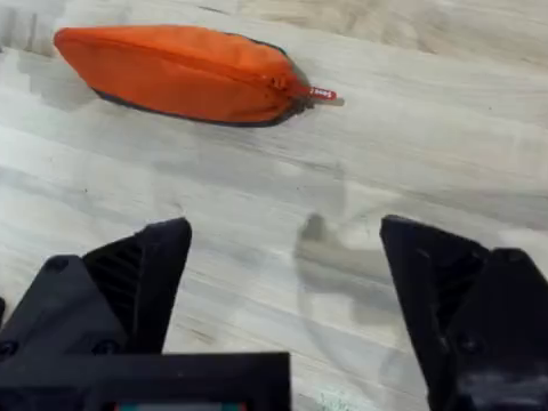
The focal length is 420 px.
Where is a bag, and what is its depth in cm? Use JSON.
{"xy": [182, 70], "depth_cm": 35.4}
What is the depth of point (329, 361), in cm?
41.5
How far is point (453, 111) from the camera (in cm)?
39.3
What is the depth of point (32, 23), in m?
0.489
